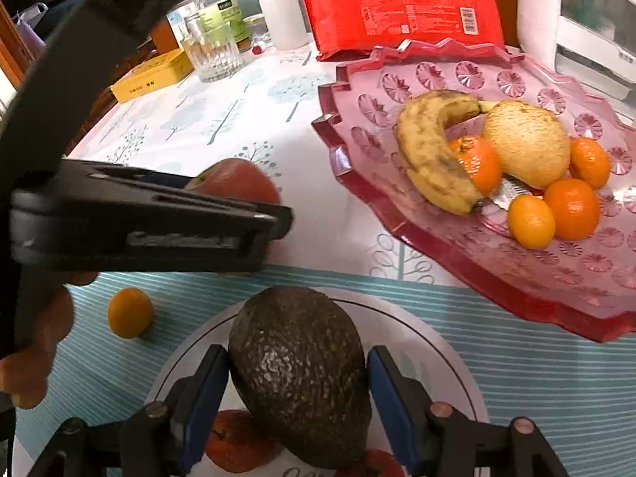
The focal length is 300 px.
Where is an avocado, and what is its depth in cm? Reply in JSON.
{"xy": [295, 347], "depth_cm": 10.7}
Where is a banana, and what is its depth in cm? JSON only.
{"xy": [434, 170], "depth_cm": 14.3}
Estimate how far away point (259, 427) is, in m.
0.13
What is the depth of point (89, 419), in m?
0.16
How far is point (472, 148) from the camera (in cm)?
15.2
